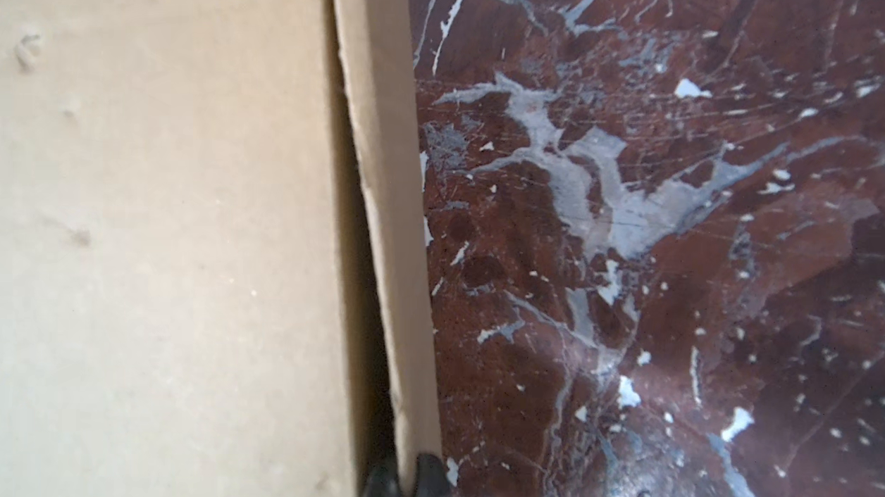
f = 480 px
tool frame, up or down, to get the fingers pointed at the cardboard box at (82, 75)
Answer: Up.
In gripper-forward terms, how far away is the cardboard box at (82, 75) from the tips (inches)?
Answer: Roughly 1.0 in.
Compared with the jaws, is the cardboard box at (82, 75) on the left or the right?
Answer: Left.
